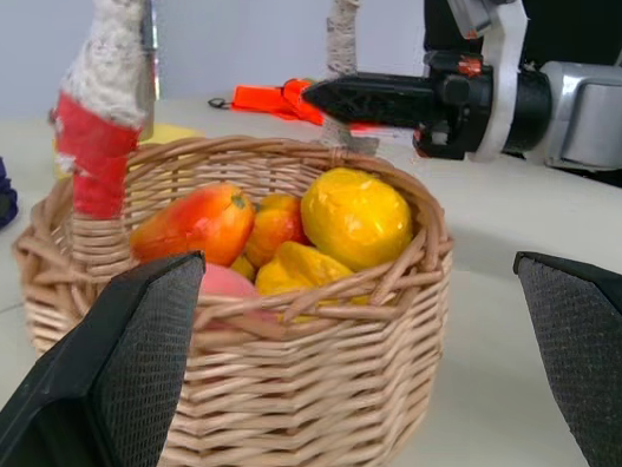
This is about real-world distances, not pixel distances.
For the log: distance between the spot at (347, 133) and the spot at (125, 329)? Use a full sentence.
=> A string stretched from the spot at (347, 133) to the spot at (125, 329) would measure 24.9 cm.
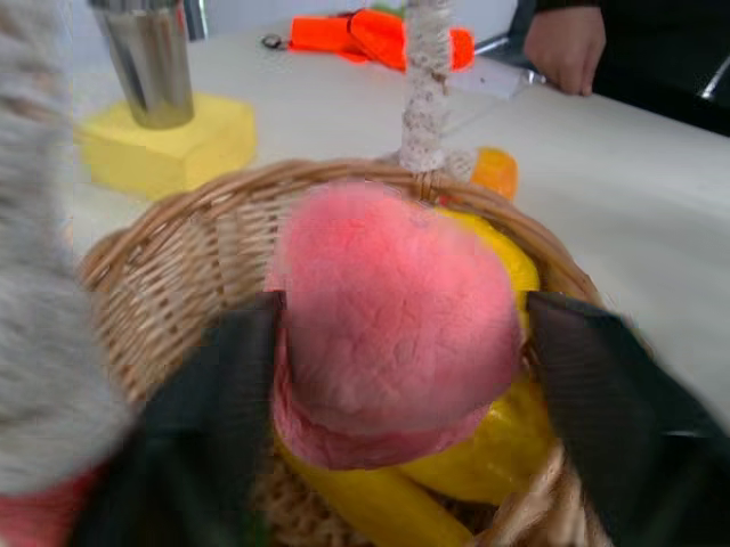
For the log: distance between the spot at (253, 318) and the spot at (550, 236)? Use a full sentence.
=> A string stretched from the spot at (253, 318) to the spot at (550, 236) would measure 14.4 cm.
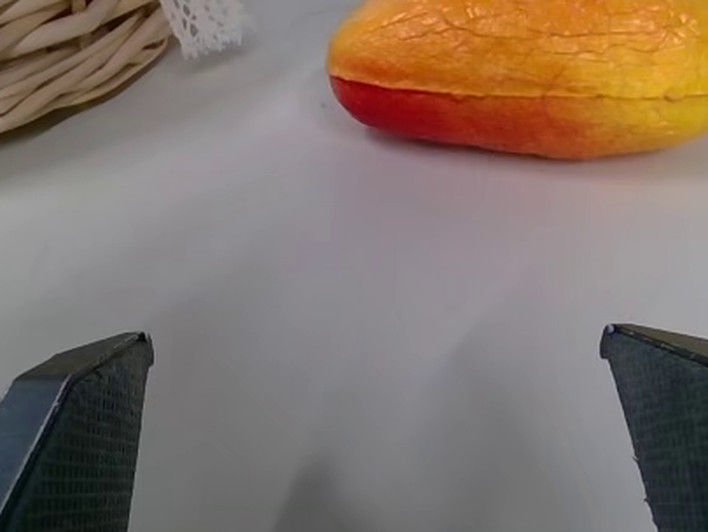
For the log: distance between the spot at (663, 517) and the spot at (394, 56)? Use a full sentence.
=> A string stretched from the spot at (663, 517) to the spot at (394, 56) would measure 12.9 cm.
